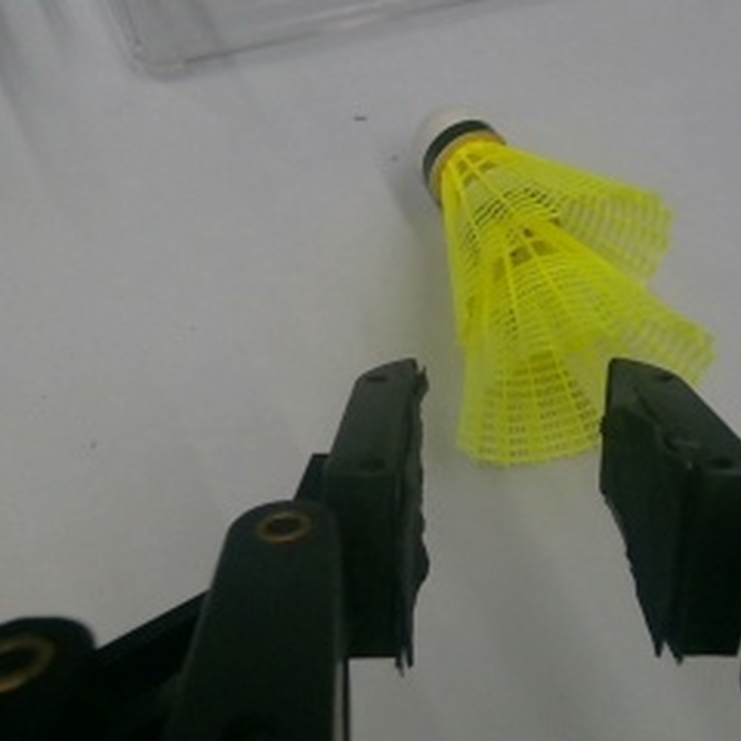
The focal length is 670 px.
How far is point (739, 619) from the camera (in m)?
0.076
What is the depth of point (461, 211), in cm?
18.1
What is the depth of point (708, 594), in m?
0.076
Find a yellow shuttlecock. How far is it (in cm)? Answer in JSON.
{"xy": [544, 301], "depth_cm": 16.5}
